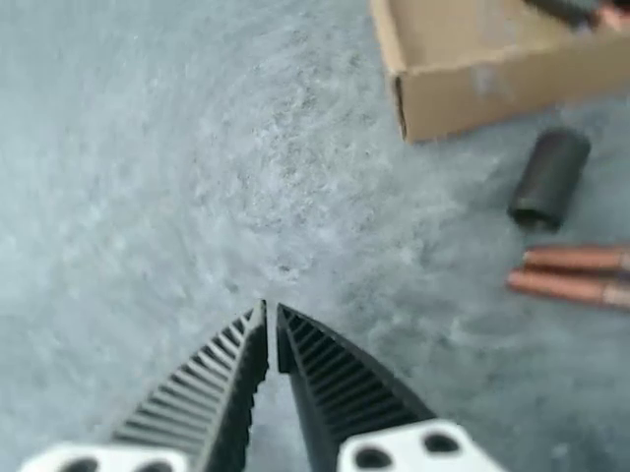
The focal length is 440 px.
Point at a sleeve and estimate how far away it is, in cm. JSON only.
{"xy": [548, 179], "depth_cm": 14.8}
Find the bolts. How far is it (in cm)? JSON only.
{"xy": [571, 286], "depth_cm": 13.7}
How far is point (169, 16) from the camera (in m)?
0.27
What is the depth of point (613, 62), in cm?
14.6
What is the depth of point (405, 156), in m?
0.18
